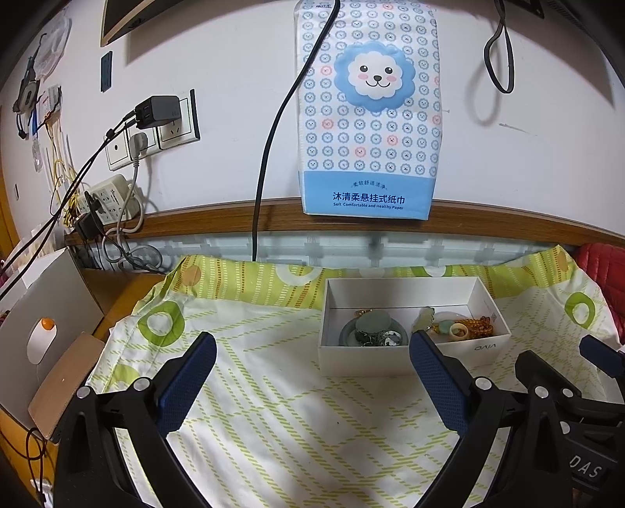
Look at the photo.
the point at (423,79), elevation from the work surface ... 24.8 centimeters
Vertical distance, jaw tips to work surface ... 9.9 centimeters
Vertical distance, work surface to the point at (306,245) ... 1.9 centimeters
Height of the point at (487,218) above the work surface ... 8.7 centimeters
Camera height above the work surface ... 20.3 centimeters
